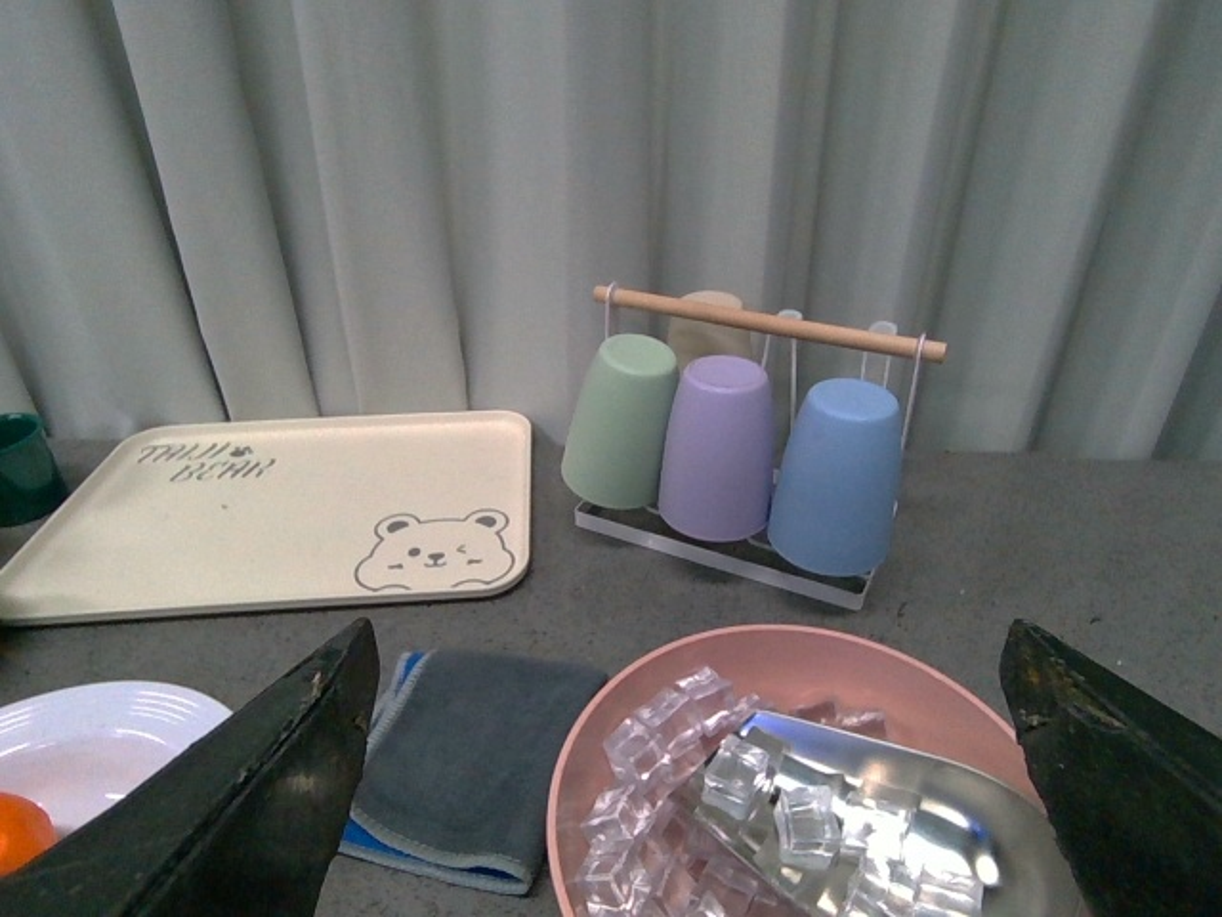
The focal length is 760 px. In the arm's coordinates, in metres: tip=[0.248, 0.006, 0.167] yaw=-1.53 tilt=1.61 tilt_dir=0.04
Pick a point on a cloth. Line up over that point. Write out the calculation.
Cloth: pixel (468, 730)
Spot straight below the gripper: below the picture
Offset right in the picture ≈ -0.096 m
Offset up in the picture ≈ 0.230 m
Picture right, in the arm's axes = (cos(yaw), sin(yaw)) = (cos(-1.53), sin(-1.53)) = (0.041, -0.999)
Picture up, in the arm's axes = (-sin(yaw), cos(yaw)) = (0.999, 0.041)
Move = offset right * picture right + offset up * picture up = -0.096 * (0.041, -0.999) + 0.230 * (0.999, 0.041) = (0.226, 0.105) m
Target = tip + move = (0.248, 0.006) + (0.226, 0.105) = (0.474, 0.111) m
Length of the move = sqrt(0.226^2 + 0.105^2) = 0.249 m
Lined up before moving (within 0.02 m)? 0.249 >= 0.02, so no
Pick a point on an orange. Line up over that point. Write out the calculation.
Orange: pixel (31, 830)
Spot straight below the gripper: below the picture
Offset right in the picture ≈ -0.280 m
Offset up in the picture ≈ 0.150 m
Picture right, in the arm's axes = (cos(yaw), sin(yaw)) = (cos(-1.53), sin(-1.53)) = (0.041, -0.999)
Picture up, in the arm's axes = (-sin(yaw), cos(yaw)) = (0.999, 0.041)
Move = offset right * picture right + offset up * picture up = -0.280 * (0.041, -0.999) + 0.150 * (0.999, 0.041) = (0.138, 0.286) m
Target = tip + move = (0.248, 0.006) + (0.138, 0.286) = (0.386, 0.292) m
Length of the move = sqrt(0.138^2 + 0.286^2) = 0.318 m
Lined up before moving (within 0.02 m)? 0.318 >= 0.02, so no
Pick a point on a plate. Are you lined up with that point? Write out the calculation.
Plate: pixel (79, 746)
Spot straight below the gripper: below the picture
Offset right in the picture ≈ -0.305 m
Offset up in the picture ≈ 0.213 m
Picture right, in the arm's axes = (cos(yaw), sin(yaw)) = (cos(-1.53), sin(-1.53)) = (0.041, -0.999)
Picture up, in the arm's axes = (-sin(yaw), cos(yaw)) = (0.999, 0.041)
Move = offset right * picture right + offset up * picture up = -0.305 * (0.041, -0.999) + 0.213 * (0.999, 0.041) = (0.200, 0.313) m
Target = tip + move = (0.248, 0.006) + (0.200, 0.313) = (0.448, 0.319) m
Length of the move = sqrt(0.200^2 + 0.313^2) = 0.371 m
Lined up (within 0.02 m)? 0.371 >= 0.02, so no
